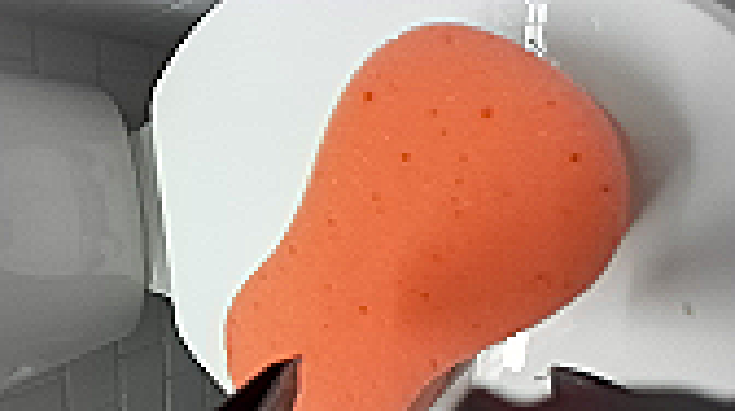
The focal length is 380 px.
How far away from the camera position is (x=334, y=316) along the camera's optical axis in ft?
0.548

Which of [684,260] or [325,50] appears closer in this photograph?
[684,260]

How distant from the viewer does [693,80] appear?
0.443 ft

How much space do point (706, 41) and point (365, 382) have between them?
179 millimetres

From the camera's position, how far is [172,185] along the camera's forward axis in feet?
1.337

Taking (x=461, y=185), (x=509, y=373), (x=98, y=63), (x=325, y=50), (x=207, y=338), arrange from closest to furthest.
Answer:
(x=461, y=185) → (x=509, y=373) → (x=325, y=50) → (x=207, y=338) → (x=98, y=63)

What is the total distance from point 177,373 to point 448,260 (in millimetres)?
787

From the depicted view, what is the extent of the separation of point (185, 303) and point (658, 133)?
41.7 cm

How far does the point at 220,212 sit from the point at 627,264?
0.332 meters

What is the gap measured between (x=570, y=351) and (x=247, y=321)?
0.158 metres

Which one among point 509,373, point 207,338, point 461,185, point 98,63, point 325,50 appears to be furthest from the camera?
point 98,63

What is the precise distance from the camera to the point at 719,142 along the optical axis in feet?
0.432

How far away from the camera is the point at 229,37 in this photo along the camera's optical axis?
331 millimetres

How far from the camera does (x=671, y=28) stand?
13.8 cm

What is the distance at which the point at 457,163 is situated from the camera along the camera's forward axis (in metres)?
0.126

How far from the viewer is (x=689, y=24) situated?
0.444 feet

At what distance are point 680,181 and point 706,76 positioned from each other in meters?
0.037

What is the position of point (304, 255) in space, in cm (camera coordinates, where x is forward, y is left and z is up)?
(17.6, 2.4, -2.2)

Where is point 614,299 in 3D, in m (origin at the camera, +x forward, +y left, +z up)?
(0.154, -0.105, -0.037)

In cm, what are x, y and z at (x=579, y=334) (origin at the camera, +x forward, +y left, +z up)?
(16.3, -9.5, -5.4)

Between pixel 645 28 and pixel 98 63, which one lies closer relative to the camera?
pixel 645 28

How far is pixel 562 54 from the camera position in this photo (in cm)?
15.9

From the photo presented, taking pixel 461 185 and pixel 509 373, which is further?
pixel 509 373
